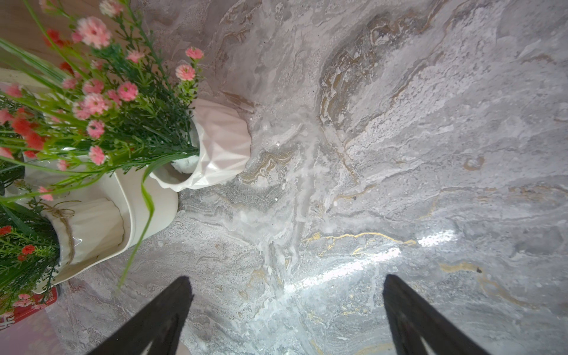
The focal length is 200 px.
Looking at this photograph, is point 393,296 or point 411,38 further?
point 411,38

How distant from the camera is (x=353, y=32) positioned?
0.631 ft

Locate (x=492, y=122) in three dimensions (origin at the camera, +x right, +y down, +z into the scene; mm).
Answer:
(173, -40, 165)

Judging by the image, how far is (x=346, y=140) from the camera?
0.683 ft

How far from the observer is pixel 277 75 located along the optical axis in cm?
22.4

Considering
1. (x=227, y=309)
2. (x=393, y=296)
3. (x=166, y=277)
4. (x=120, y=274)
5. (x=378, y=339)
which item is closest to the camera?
(x=393, y=296)

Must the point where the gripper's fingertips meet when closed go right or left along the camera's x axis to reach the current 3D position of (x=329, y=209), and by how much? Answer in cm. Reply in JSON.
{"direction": "right", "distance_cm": 5.0}

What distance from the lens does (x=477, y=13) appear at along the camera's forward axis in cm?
16.0

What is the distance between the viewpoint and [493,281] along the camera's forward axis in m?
0.180

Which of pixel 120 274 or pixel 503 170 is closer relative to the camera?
pixel 503 170

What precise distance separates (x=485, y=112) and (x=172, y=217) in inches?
14.59

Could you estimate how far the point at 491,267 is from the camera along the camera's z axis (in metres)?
0.179

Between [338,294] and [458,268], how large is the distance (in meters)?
0.121

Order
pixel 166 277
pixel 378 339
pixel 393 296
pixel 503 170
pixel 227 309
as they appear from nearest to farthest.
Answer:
1. pixel 393 296
2. pixel 503 170
3. pixel 378 339
4. pixel 227 309
5. pixel 166 277

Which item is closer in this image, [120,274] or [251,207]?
[251,207]

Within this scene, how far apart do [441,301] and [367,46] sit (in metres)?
0.244

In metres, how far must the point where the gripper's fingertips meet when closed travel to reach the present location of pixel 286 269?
0.172

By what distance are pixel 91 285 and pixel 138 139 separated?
19.96 inches

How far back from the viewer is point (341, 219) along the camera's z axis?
22.1 centimetres

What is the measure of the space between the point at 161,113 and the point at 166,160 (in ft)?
0.120

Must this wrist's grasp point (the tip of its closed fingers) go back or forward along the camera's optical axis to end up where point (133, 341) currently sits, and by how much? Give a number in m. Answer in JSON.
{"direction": "back", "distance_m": 0.033}

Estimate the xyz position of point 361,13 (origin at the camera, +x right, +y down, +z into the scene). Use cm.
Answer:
(7.3, -14.1, 18.8)

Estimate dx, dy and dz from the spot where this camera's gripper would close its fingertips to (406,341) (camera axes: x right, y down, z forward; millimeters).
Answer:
(48, 12, -15)

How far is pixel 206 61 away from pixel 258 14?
83 millimetres

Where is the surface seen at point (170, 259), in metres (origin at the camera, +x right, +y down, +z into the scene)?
(-0.189, 0.133, 0.331)

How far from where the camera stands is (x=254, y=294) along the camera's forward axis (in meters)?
0.279

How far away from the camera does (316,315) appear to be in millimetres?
249
